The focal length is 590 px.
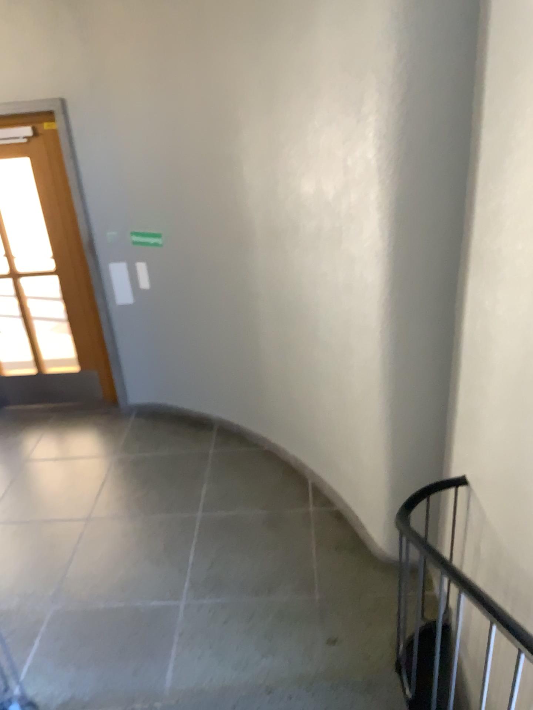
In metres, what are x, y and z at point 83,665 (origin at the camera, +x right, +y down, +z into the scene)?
(-0.90, 1.57, 2.92)

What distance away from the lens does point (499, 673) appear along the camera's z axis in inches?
83.7

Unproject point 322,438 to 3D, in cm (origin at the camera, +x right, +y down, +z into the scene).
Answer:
(37, 59, 383)

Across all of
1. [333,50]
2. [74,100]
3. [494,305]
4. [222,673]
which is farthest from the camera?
[74,100]

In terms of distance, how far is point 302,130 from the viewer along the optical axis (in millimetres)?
3045

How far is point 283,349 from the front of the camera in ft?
12.8

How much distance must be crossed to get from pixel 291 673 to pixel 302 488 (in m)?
1.33

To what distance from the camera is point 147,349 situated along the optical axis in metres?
4.85

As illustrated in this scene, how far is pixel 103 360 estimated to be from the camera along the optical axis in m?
4.95

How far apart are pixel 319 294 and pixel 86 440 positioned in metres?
2.38

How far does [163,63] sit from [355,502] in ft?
9.63

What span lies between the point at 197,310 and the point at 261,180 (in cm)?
125

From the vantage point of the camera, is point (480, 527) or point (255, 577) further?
point (255, 577)

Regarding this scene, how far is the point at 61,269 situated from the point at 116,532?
7.04ft

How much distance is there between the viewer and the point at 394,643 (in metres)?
2.41

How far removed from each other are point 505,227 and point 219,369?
9.24ft

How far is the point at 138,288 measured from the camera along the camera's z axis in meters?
4.59

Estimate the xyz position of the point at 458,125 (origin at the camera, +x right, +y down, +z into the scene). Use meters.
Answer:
(0.74, -0.86, 2.29)

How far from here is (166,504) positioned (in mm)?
3922

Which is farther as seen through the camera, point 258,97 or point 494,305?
point 258,97

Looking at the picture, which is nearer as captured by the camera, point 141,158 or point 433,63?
point 433,63

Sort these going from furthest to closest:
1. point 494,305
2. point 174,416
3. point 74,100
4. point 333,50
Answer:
point 174,416
point 74,100
point 333,50
point 494,305

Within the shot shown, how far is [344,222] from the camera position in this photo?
2930 mm
